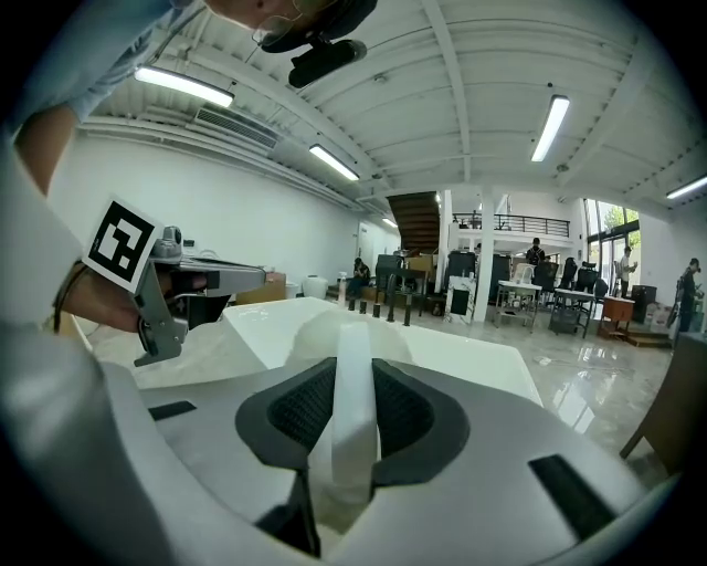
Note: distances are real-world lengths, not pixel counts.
measured distance the spot at [215, 334] to the spot at [451, 271] = 4.10 meters
the spot at [218, 150] to the spot at [250, 335] straight line = 3.12 meters
further back: the spot at [396, 210] or the spot at [215, 334] = the spot at [396, 210]
depth at the spot at [250, 335] = 0.68 meters
depth of the spot at [230, 321] = 0.79 meters
